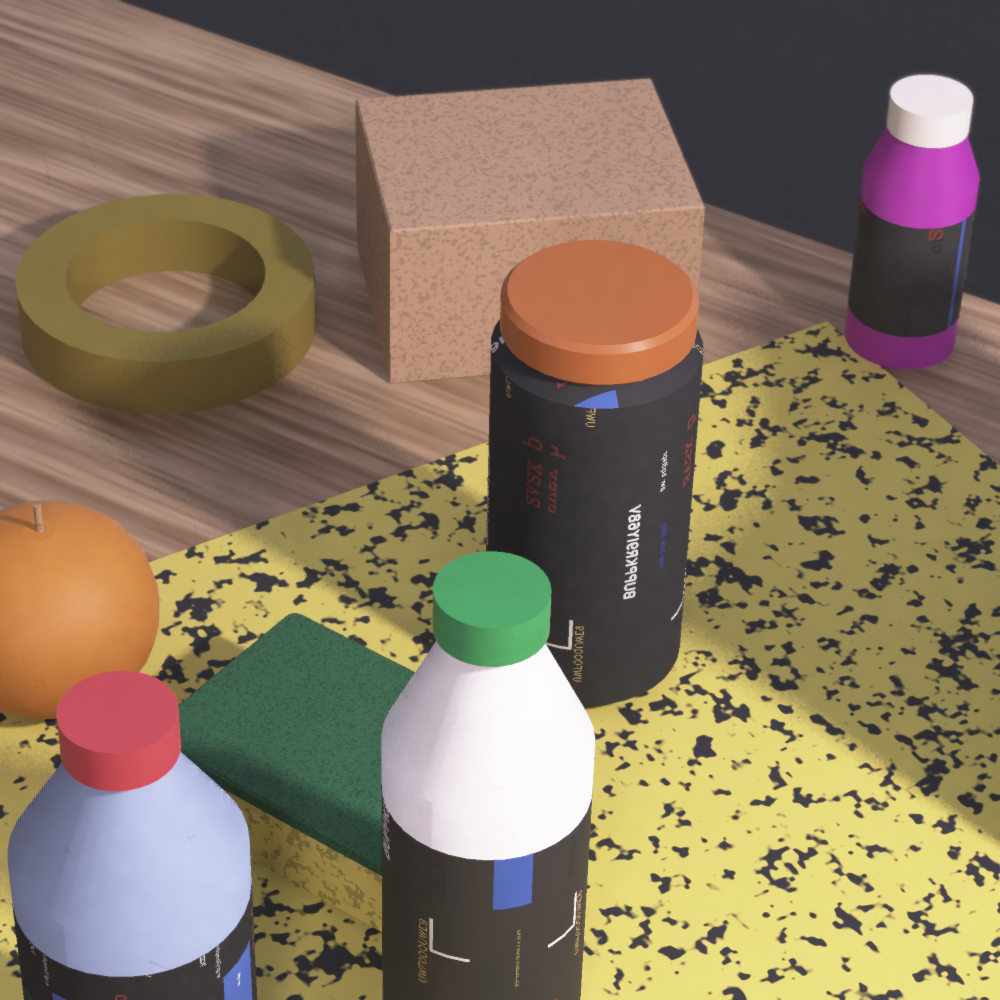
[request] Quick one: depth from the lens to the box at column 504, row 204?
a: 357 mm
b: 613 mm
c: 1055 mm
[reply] c: 1055 mm
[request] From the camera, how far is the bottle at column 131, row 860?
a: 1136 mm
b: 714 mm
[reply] b: 714 mm
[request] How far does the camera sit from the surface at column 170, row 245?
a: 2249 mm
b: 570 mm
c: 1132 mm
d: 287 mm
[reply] c: 1132 mm
